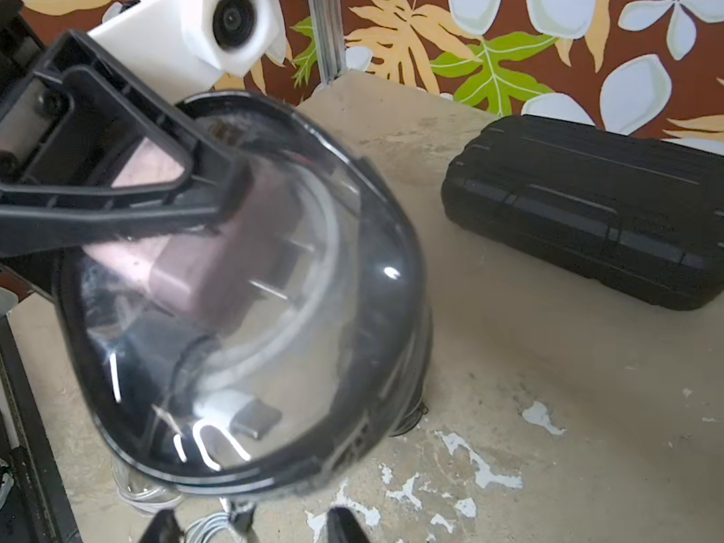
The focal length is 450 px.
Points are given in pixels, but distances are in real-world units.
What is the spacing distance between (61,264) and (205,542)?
13.78 inches

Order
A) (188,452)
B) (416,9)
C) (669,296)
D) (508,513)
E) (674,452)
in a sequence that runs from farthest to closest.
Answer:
(416,9)
(669,296)
(674,452)
(508,513)
(188,452)

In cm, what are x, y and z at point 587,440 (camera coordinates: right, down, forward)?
(17.1, 12.7, 41.6)

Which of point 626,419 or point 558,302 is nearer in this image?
point 626,419

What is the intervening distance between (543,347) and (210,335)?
42.8 cm

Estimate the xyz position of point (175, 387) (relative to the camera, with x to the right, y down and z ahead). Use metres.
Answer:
(-0.038, 0.022, 0.086)

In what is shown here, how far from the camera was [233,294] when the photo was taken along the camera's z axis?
0.094 metres

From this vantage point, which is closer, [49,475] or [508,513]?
[508,513]

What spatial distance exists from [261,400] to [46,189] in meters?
0.073

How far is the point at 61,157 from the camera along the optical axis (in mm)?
112

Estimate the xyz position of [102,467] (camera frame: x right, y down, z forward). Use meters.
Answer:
(-0.265, 0.189, 0.413)

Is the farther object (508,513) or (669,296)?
(669,296)

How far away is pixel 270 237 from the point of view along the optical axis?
0.099 metres

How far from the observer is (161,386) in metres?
0.087

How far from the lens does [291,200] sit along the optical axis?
0.334ft

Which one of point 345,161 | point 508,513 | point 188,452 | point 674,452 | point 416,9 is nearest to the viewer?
point 188,452

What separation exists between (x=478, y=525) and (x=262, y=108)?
0.361 m

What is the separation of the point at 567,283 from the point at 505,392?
134mm

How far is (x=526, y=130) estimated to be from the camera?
56.0cm

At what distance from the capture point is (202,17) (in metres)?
0.157

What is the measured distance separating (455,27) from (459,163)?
25.1 cm

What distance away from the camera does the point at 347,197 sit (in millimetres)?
101

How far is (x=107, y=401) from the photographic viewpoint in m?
0.087
